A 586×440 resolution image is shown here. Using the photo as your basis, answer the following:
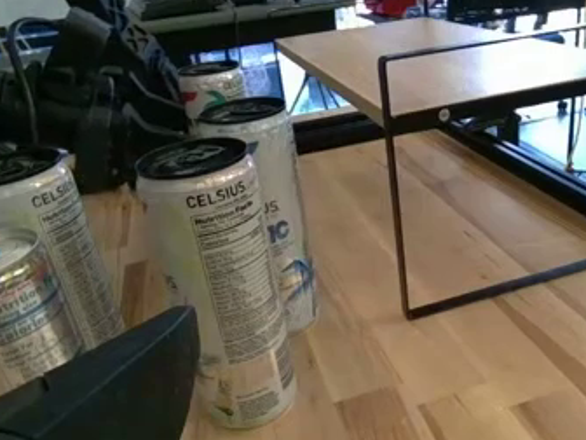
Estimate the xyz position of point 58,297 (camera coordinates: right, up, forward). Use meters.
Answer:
(-0.108, -0.036, 0.277)

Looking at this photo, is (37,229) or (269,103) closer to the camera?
(37,229)

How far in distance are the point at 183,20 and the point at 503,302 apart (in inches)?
36.98

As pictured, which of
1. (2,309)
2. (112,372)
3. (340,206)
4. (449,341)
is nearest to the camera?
(112,372)

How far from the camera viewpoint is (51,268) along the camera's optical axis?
27.5cm

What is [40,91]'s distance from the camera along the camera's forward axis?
17.92 inches

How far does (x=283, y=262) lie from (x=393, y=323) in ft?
0.302

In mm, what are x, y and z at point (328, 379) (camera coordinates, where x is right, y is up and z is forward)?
(23, -100, 351)

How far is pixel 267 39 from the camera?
1154mm

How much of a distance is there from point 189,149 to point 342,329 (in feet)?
0.578

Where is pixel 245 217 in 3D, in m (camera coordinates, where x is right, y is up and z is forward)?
(-0.022, 0.001, 0.275)

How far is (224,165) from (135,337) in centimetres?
18.4

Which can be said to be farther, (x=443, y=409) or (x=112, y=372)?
(x=443, y=409)

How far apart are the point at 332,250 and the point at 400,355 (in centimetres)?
16.0

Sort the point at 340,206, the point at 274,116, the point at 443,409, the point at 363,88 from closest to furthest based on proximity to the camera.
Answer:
the point at 443,409 → the point at 274,116 → the point at 363,88 → the point at 340,206

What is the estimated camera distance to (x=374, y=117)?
36.7 centimetres

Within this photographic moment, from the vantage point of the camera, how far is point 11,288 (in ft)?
0.836

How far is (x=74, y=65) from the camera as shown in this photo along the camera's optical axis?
456mm

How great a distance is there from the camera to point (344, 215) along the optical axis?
56.5 cm

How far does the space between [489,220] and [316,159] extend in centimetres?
28.2

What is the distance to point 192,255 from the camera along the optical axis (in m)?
0.273

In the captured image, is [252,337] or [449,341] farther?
[449,341]

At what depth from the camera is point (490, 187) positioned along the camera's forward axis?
57.0 centimetres
